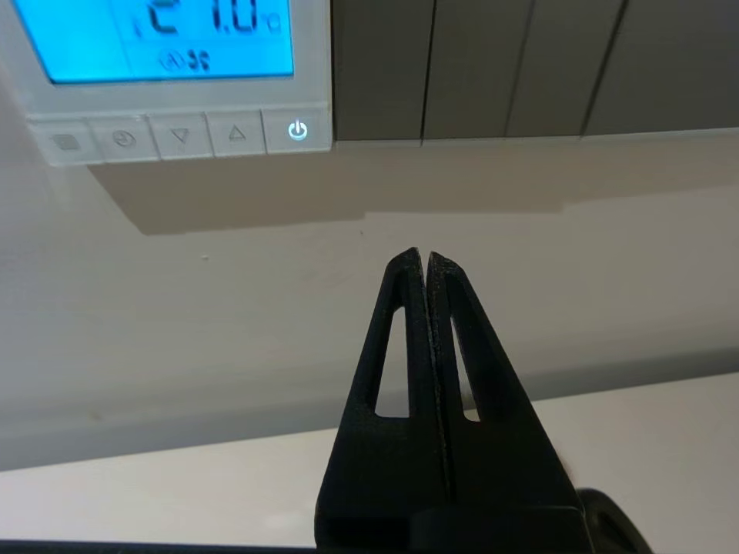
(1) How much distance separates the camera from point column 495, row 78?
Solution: 16 cm.
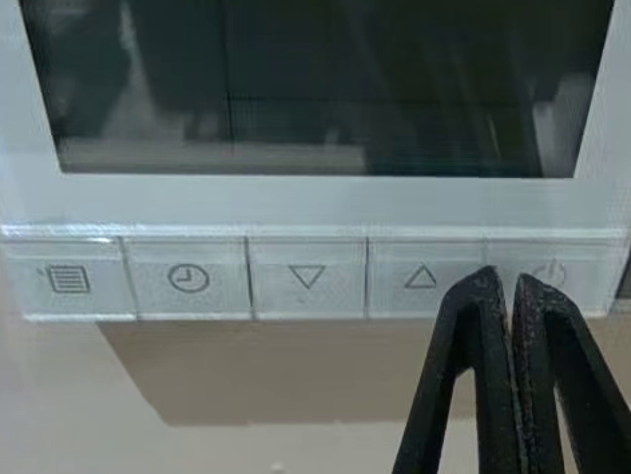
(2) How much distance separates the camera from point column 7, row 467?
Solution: 18 cm.
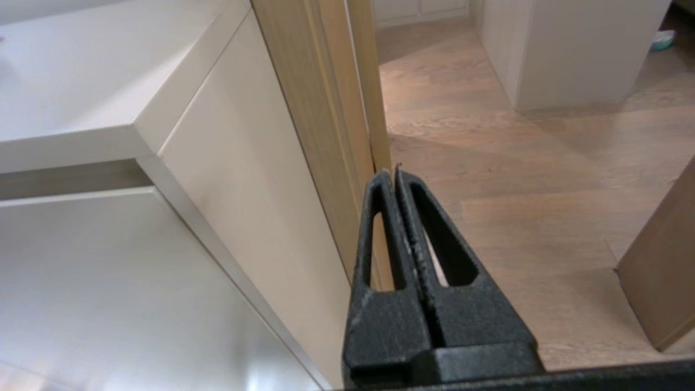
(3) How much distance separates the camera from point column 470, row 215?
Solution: 105 cm.
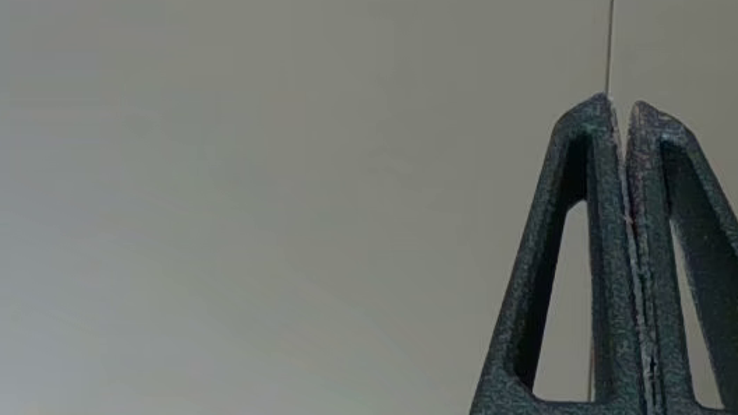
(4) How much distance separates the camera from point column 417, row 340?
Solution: 50 cm.
